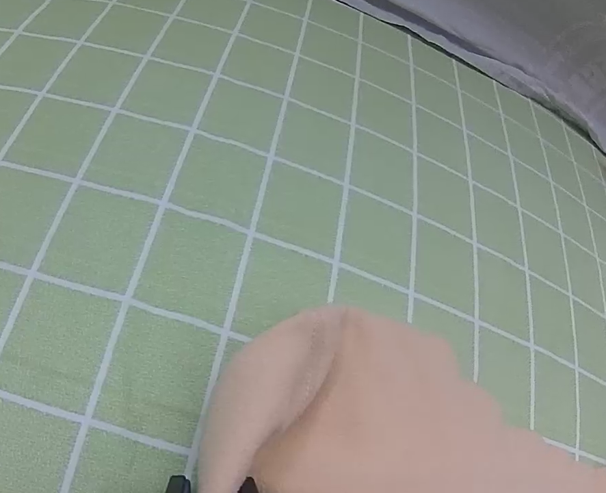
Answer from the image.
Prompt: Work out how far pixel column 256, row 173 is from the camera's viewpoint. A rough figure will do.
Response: 0.23 m

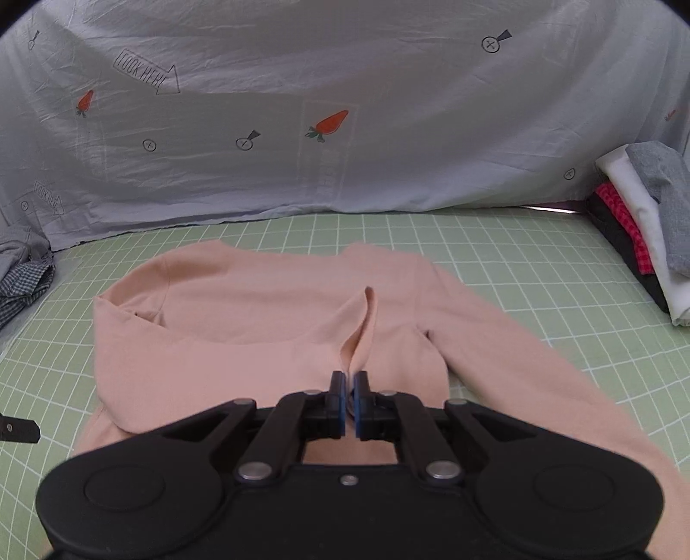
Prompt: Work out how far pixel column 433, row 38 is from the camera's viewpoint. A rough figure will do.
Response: 0.31 m

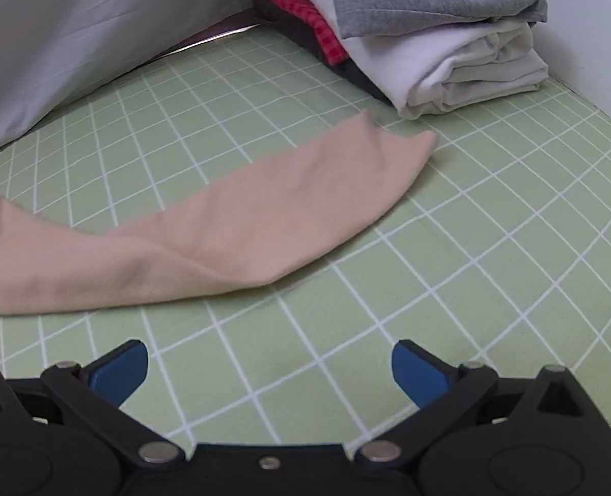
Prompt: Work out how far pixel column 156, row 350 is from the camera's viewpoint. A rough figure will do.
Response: 0.19 m

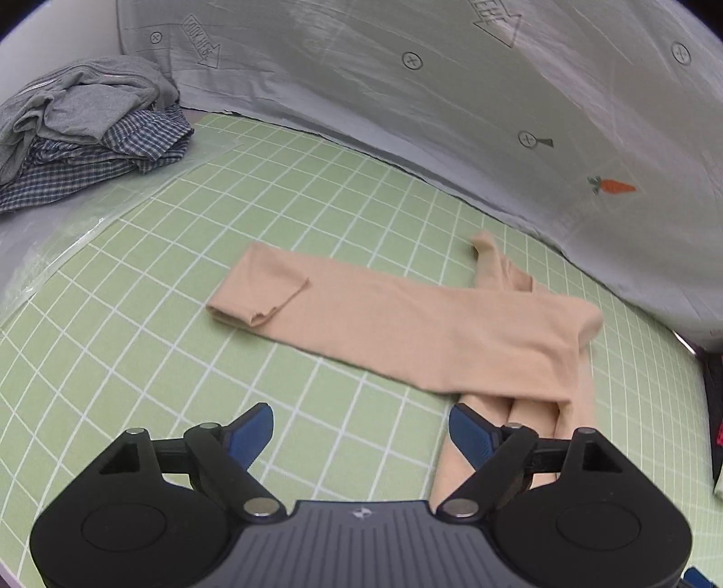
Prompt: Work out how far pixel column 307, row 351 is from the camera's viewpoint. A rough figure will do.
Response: 0.27 m

